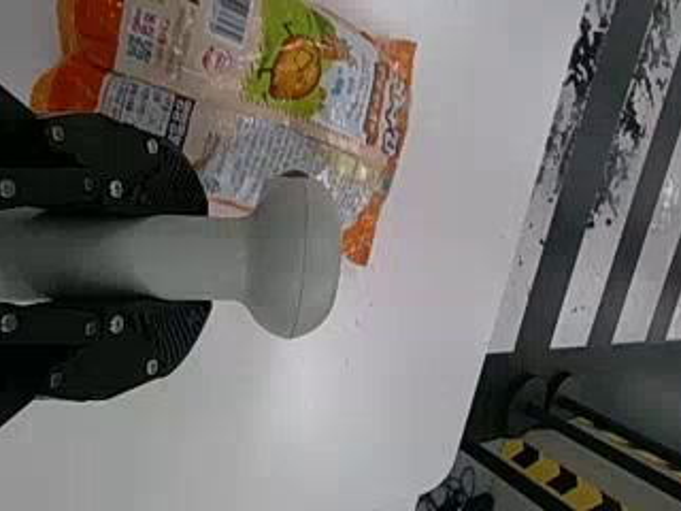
### Which of the spot at pixel <262, 380> and the orange bag at <333, 160> is at the front, depth-wise?
the orange bag at <333, 160>

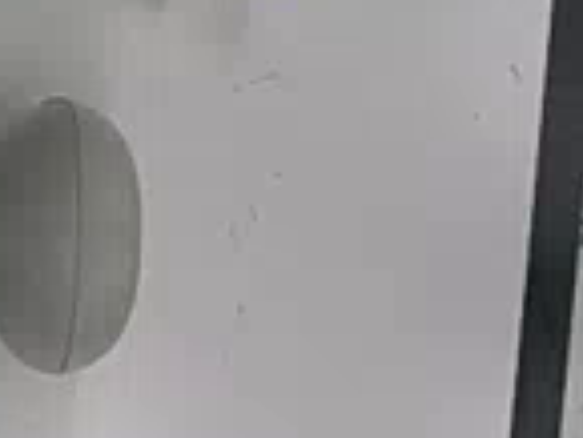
### Which of the spot at pixel <86, 70> and the spot at pixel <448, 327> is at the front, depth-wise?
the spot at pixel <86, 70>

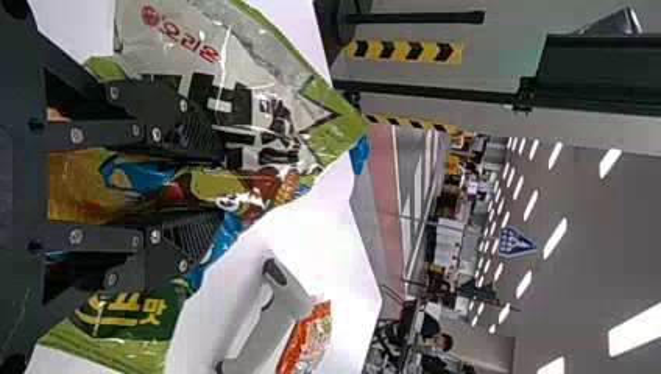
### Which of the spot at pixel <373, 173> and the spot at pixel <560, 72> is at the front, depth-wise?
the spot at pixel <560, 72>

